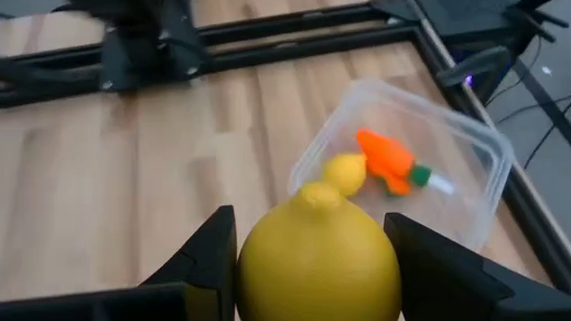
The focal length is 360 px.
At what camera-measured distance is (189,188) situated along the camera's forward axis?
398mm

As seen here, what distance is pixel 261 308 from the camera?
81mm

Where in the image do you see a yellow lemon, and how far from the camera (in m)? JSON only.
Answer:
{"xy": [318, 275], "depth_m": 0.077}

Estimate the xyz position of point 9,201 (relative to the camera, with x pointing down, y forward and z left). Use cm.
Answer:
(4.5, 38.9, 30.6)

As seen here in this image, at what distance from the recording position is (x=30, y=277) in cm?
34.5

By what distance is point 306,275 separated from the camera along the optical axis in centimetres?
7.7

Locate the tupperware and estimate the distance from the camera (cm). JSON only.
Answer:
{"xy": [452, 159], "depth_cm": 41.5}

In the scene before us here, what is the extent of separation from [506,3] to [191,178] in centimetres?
85.7

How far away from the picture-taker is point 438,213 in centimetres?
38.0

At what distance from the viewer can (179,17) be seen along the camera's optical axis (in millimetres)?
462

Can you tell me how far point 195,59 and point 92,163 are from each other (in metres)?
0.182

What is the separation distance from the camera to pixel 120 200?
0.390 meters

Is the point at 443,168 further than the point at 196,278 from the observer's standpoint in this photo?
Yes

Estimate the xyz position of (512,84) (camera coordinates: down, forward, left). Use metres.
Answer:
(-0.349, 1.633, -1.038)

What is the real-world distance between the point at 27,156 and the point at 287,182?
1.025 feet

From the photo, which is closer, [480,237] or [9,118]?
[480,237]

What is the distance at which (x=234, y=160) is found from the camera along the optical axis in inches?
16.39

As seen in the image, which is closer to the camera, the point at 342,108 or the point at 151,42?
the point at 342,108

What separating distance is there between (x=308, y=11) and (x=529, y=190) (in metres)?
0.370
